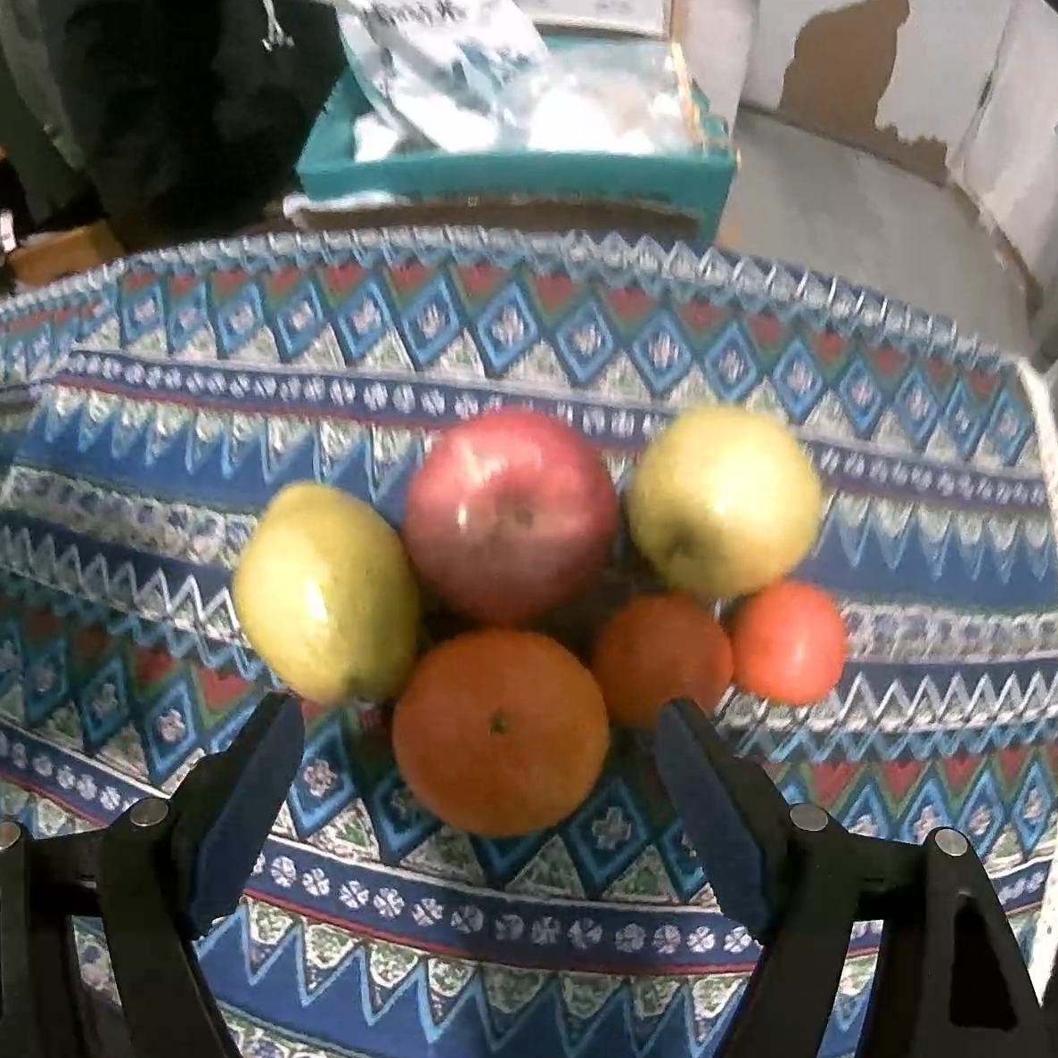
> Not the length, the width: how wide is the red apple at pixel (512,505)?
6.3 centimeters
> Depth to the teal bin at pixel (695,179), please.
32.0 centimeters
